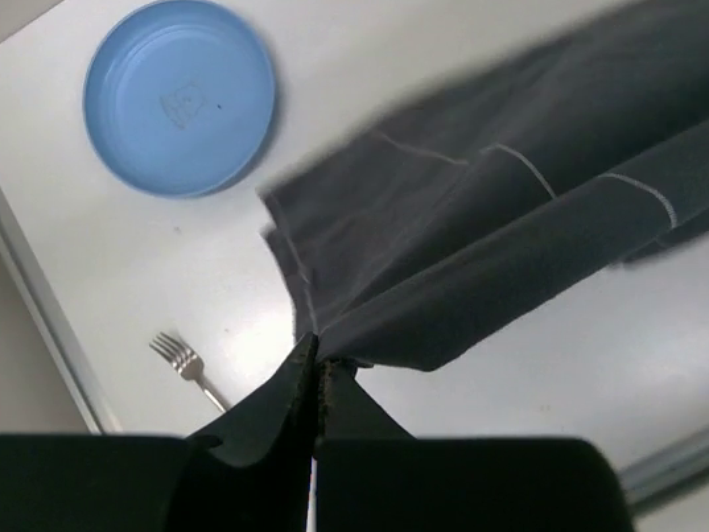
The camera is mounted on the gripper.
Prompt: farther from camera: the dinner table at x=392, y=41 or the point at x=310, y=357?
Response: the dinner table at x=392, y=41

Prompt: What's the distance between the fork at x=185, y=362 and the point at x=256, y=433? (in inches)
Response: ~18.9 in

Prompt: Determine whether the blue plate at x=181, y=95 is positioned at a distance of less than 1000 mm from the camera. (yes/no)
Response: yes

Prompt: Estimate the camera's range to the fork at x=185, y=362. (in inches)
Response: ~20.7 in

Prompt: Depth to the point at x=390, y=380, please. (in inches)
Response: ~20.0 in

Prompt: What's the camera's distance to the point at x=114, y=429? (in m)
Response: ~0.535 m

